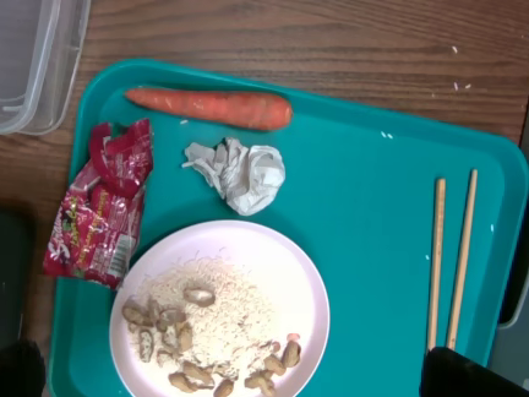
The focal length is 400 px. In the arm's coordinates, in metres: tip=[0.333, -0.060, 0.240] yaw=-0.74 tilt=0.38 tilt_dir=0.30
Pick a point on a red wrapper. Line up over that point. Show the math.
Red wrapper: at (97, 201)
Going straight down, the gripper lands at: (174, 225)
Gap right in the image ≈ -0.059 m
Gap up in the image ≈ 0.021 m
Image right, in the arm's axes = (cos(yaw), sin(yaw)) = (cos(-0.74), sin(-0.74)) = (0.738, -0.674)
Image up, in the arm's axes = (-sin(yaw), cos(yaw)) = (0.674, 0.738)
Move = gap right · image right + gap up · image up = -0.059 · (0.738, -0.674) + 0.021 · (0.674, 0.738) = (-0.029, 0.055) m
New position = tip + move = (0.333, -0.060) + (-0.029, 0.055) = (0.304, -0.005) m
Distance to move = √((-0.029)² + 0.055²) = 0.062 m
Lined up before the move (within 0.02 m)? 0.062 ≥ 0.02, so no
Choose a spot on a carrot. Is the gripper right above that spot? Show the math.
Carrot: at (207, 107)
Going straight down, the gripper lands at: (174, 225)
Gap right in the image ≈ 0.025 m
Gap up in the image ≈ 0.093 m
Image right, in the arm's axes = (cos(yaw), sin(yaw)) = (cos(-0.74), sin(-0.74)) = (0.738, -0.674)
Image up, in the arm's axes = (-sin(yaw), cos(yaw)) = (0.674, 0.738)
Move = gap right · image right + gap up · image up = 0.025 · (0.738, -0.674) + 0.093 · (0.674, 0.738) = (0.081, 0.052) m
New position = tip + move = (0.333, -0.060) + (0.081, 0.052) = (0.414, -0.008) m
Distance to move = √(0.081² + 0.052²) = 0.096 m
Lined up (within 0.02 m)? 0.096 ≥ 0.02, so no
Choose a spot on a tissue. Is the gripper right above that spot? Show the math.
Tissue: at (239, 172)
Going straight down, the gripper lands at: (174, 225)
Gap right in the image ≈ 0.047 m
Gap up in the image ≈ 0.045 m
Image right, in the arm's axes = (cos(yaw), sin(yaw)) = (cos(-0.74), sin(-0.74)) = (0.738, -0.674)
Image up, in the arm's axes = (-sin(yaw), cos(yaw)) = (0.674, 0.738)
Move = gap right · image right + gap up · image up = 0.047 · (0.738, -0.674) + 0.045 · (0.674, 0.738) = (0.065, 0.002) m
New position = tip + move = (0.333, -0.060) + (0.065, 0.002) = (0.398, -0.058) m
Distance to move = √(0.065² + 0.002²) = 0.065 m
Lined up (within 0.02 m)? 0.065 ≥ 0.02, so no
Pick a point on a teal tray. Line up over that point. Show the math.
Teal tray: at (378, 184)
Going straight down, the gripper lands at: (174, 225)
Gap right in the image ≈ 0.185 m
Gap up in the image ≈ 0.035 m
Image right, in the arm's axes = (cos(yaw), sin(yaw)) = (cos(-0.74), sin(-0.74)) = (0.738, -0.674)
Image up, in the arm's axes = (-sin(yaw), cos(yaw)) = (0.674, 0.738)
Move = gap right · image right + gap up · image up = 0.185 · (0.738, -0.674) + 0.035 · (0.674, 0.738) = (0.160, -0.099) m
New position = tip + move = (0.333, -0.060) + (0.160, -0.099) = (0.493, -0.159) m
Distance to move = √(0.160² + (-0.099)²) = 0.188 m
Lined up before the move (within 0.02 m)? 0.188 ≥ 0.02, so no
